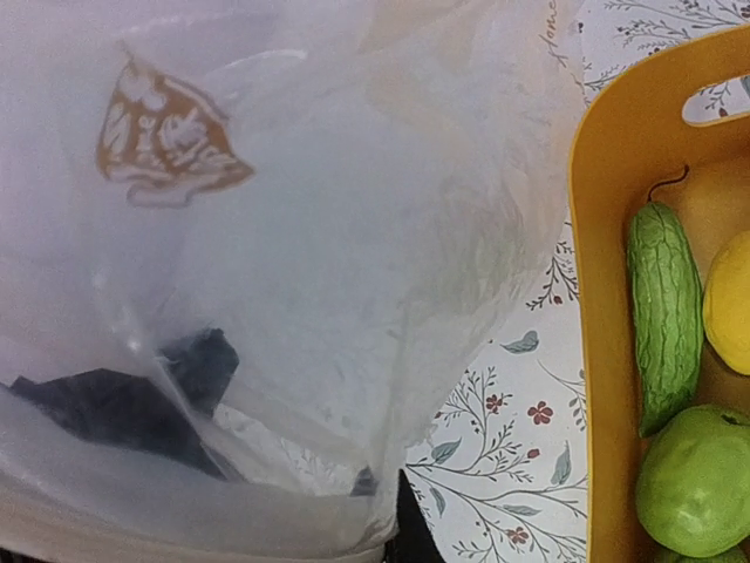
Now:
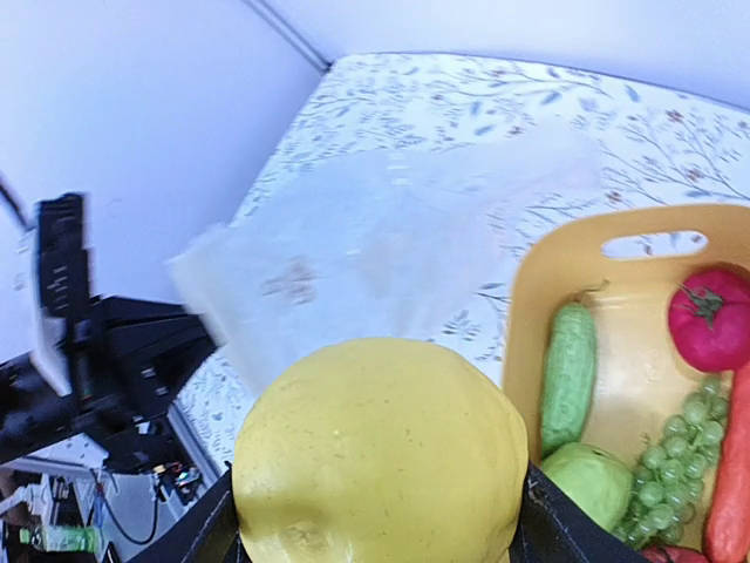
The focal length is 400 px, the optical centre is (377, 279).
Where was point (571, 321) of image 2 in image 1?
[662, 229]
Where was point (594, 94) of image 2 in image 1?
out of view
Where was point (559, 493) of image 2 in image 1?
on the gripper
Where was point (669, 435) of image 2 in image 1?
out of view
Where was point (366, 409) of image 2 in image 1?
moved
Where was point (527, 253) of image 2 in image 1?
[584, 131]
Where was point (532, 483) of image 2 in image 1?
on the gripper
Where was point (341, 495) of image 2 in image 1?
moved
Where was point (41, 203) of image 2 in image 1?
moved
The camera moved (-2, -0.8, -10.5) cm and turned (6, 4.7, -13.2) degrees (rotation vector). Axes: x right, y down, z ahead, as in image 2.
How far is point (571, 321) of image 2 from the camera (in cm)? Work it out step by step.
Same point in image 1: (662, 229)
Lens distortion: too large to triangulate
Depth ≈ 29.2 cm
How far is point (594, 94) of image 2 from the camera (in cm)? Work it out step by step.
Same point in image 1: out of view, so can't triangulate
Depth ≈ 37.8 cm
